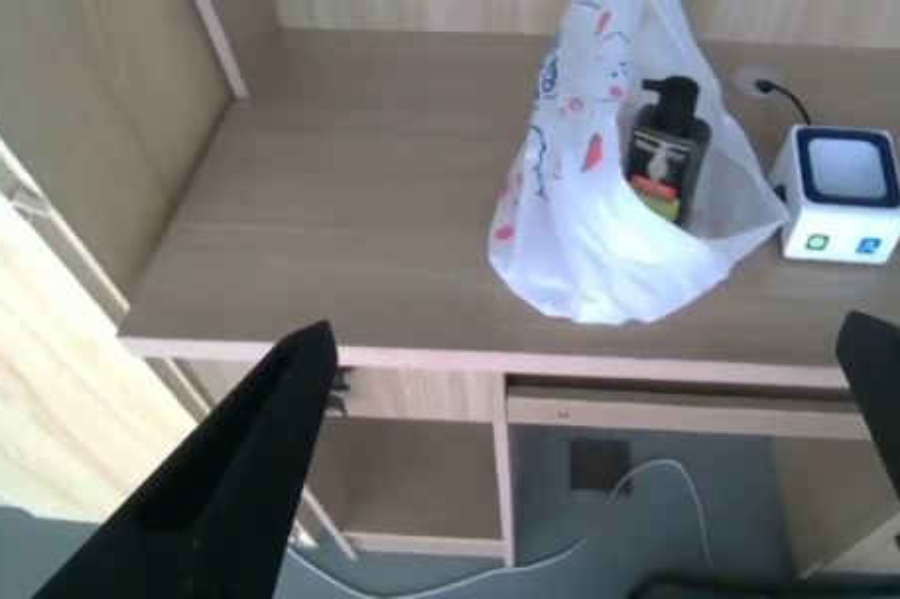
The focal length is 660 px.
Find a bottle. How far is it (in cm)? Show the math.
Position in the image: (670, 136)
Edges: (631, 139), (704, 155)
Apparent size = √((704 − 631)² + (155 − 139)²) = 75 px
Real size ≈ 6.2 cm
Distance = focal length × real size / apparent size = 660 × 6.2 / 75 = 54.6 cm
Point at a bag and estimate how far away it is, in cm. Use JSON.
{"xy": [591, 257], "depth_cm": 48.9}
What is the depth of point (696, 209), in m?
0.610
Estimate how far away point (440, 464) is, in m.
1.134
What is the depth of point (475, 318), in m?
0.549
